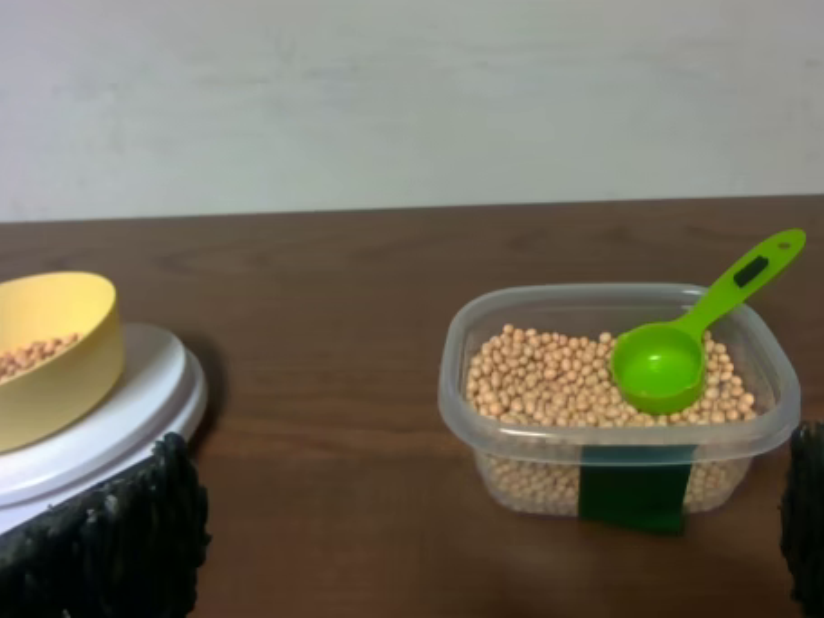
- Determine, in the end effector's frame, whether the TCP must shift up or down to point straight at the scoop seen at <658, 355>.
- down
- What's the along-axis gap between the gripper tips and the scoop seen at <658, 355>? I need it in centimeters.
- approximately 18.0 centimeters
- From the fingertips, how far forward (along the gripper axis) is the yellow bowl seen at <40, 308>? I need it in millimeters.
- approximately 240 millimeters
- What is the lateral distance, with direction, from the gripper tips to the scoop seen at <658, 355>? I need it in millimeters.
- right 86 millimeters
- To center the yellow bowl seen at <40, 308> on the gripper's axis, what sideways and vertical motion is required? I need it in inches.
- left 10.6 inches, down 3.3 inches
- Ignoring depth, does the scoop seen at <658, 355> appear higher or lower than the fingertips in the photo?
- higher
